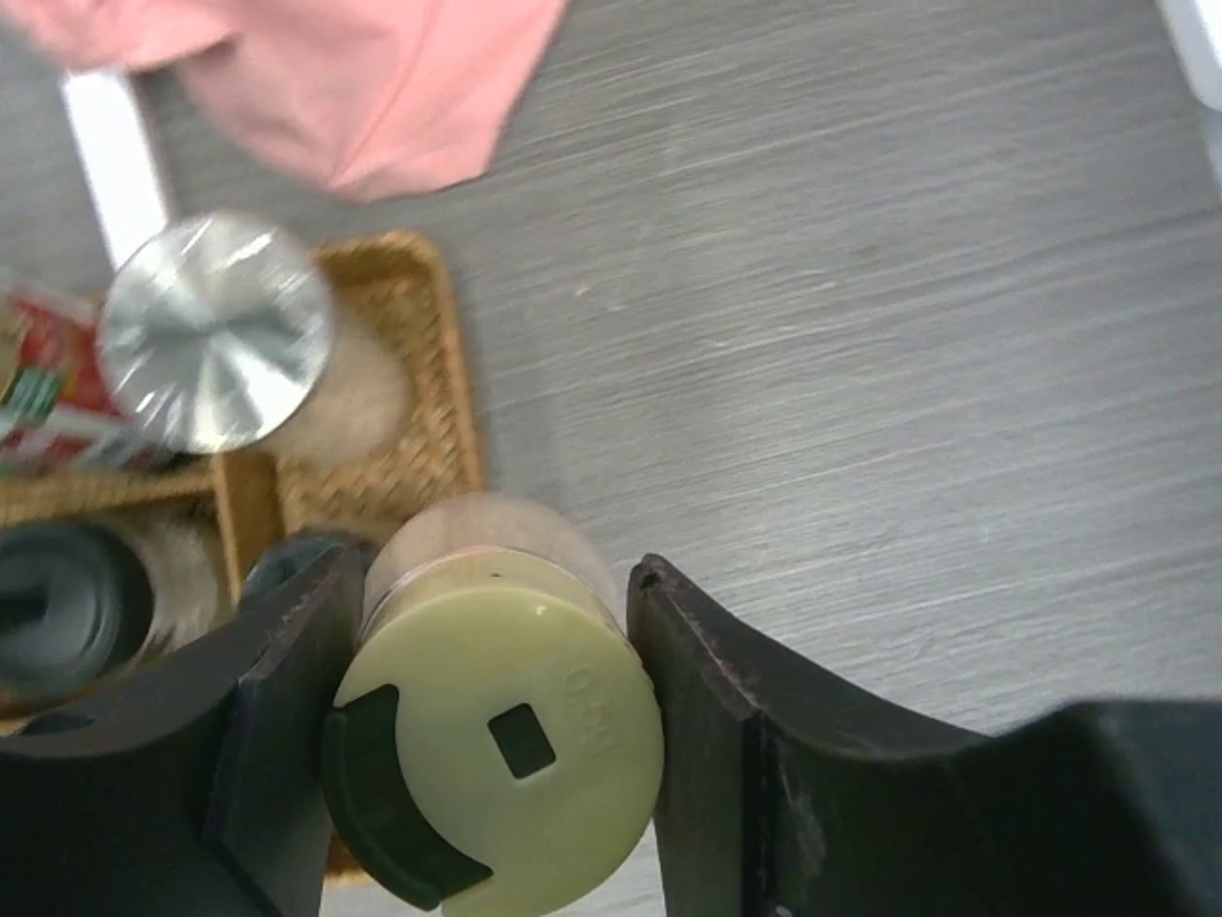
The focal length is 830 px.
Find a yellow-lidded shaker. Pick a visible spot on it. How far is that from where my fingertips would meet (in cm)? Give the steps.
Where the fingertips would meet: at (490, 569), depth ≈ 14.9 cm
Yellow-lidded shaker: at (501, 734), depth ≈ 10.9 cm
Forward = object depth - fingertip depth = 10.9 - 14.9 = -4.0 cm
Right of the fingertips ≈ 0.2 cm
Down from the fingertips ≈ 1.7 cm
Total distance = √(forward² + right² + down²) = √((-4.0)² + 0.2² + 1.7²) = 4.4 cm
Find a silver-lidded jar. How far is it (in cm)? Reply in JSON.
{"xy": [214, 333], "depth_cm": 23.5}
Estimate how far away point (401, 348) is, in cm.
39.1
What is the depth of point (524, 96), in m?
0.395
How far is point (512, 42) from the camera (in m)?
0.386
